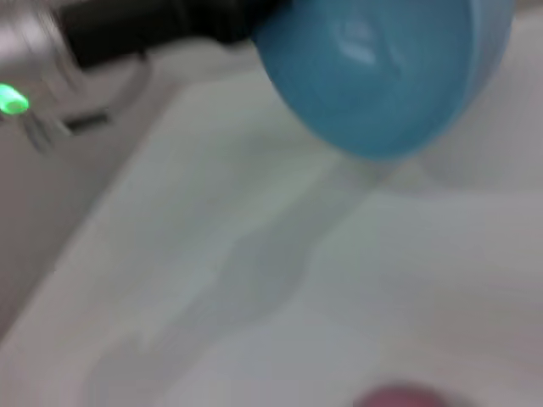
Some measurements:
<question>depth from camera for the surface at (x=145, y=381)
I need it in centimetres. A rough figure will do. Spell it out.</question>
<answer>Forty-three centimetres</answer>
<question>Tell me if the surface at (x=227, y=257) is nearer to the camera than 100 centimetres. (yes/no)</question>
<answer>Yes</answer>
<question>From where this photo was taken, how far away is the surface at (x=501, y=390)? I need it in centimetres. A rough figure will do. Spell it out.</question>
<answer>Twenty-four centimetres</answer>
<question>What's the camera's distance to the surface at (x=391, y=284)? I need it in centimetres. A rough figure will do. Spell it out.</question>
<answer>Thirty-two centimetres</answer>
